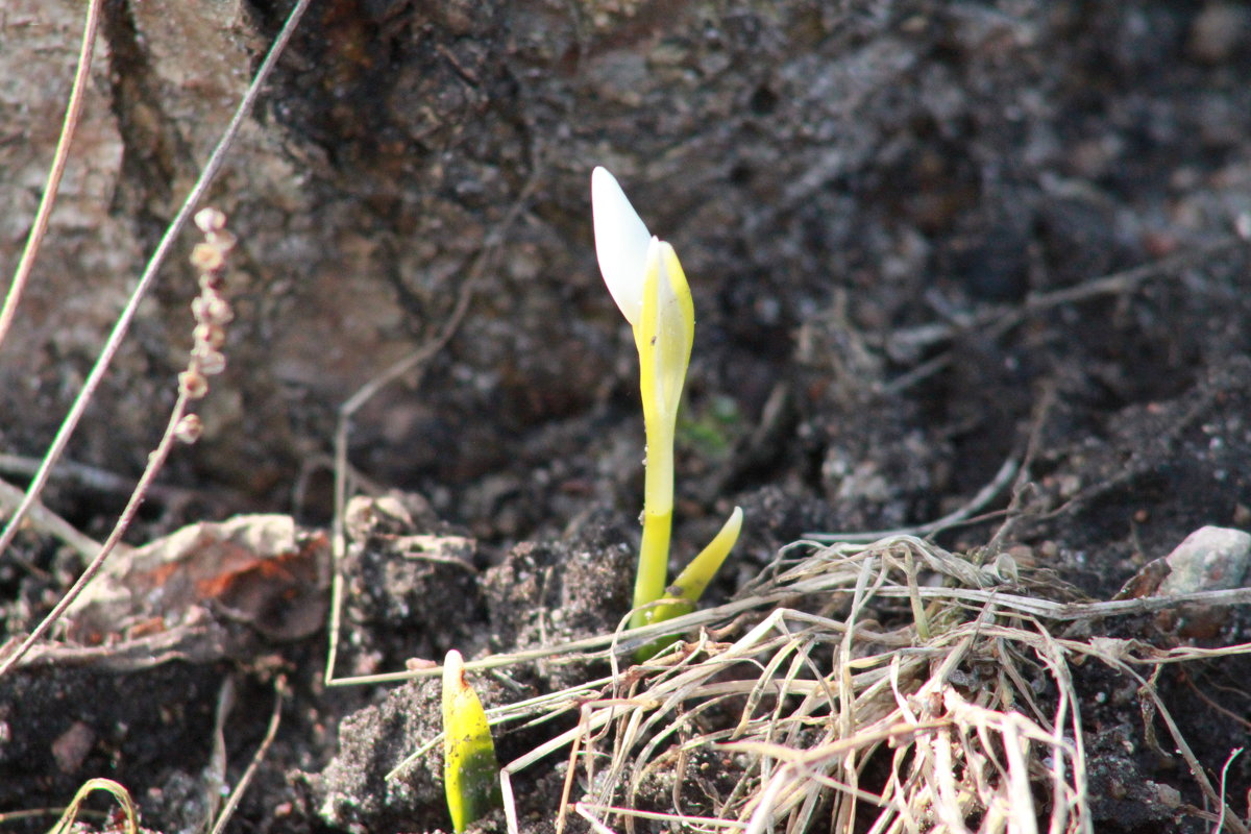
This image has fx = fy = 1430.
Input: What's the actual width across the white petal?
Output: 0.8 centimeters
Input: Whats the length of the white petal
[A] 8.4 centimeters
[B] 4.5 centimeters
[C] 1.3 centimeters
[D] 2.4 centimeters
Output: D
Input: Can you estimate how long the emerging sprout at (662,389) is?
[A] 4.8 centimeters
[B] 6.8 centimeters
Output: B
Input: Can I get the width of the yellow-green stem at (653,521)?
Output: 0.4 centimeters
